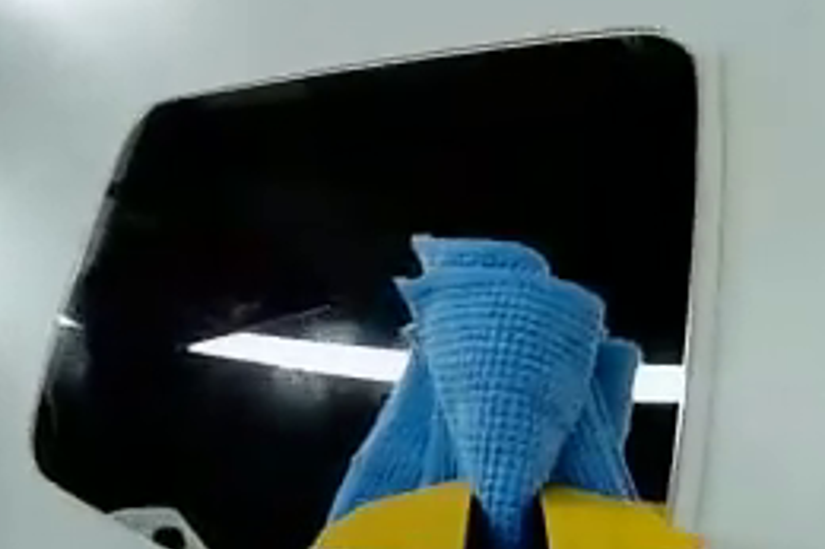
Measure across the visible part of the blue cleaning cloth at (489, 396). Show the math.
Physical size ≈ 4.2 cm
Endpoints: (400, 376), (626, 427)
Size in the image = √((626 - 400)² + (427 - 376)²) = 232 px
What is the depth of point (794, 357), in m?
0.121
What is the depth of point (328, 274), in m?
0.178
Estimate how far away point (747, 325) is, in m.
0.128
